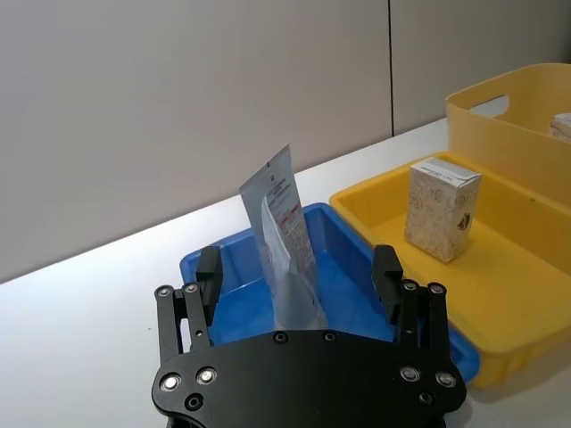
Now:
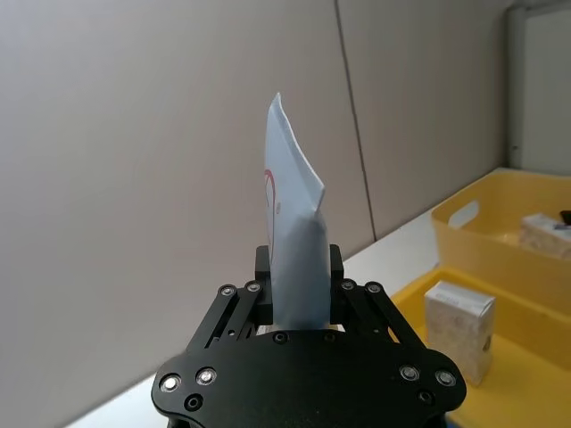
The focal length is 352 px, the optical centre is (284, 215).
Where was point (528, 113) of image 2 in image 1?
out of view
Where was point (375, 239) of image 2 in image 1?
[393, 133]
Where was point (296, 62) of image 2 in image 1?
out of view
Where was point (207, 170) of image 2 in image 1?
[213, 26]
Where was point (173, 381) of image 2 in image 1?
on the gripper
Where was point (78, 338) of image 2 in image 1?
[87, 177]
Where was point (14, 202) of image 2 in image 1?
[18, 30]
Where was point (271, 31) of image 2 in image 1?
out of view
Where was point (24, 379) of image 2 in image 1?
[43, 204]
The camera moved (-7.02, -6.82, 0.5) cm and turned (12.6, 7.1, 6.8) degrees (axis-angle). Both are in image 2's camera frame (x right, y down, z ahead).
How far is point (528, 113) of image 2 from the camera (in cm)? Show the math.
Match in image 1: out of view, so can't triangulate
Depth ~ 75.5 cm
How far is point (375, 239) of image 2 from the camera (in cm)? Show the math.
Match in image 1: (393, 133)
Lens distortion: small
Without the rotation = (393, 133) rotated by (-12.6, -7.1, -6.8) degrees = (339, 204)
Shift in x = 339 - 375 = -36 px
Pixels from centre = 339 - 284 = 55 px
Depth = (focal length * move right - pixels from centre * move ahead) / shift = (352 * (-7.02) - 55 * 0.5) / (-36) = (-2471.04 - 27.5) / (-36) = -2498.54 / (-36) = 69.4 cm
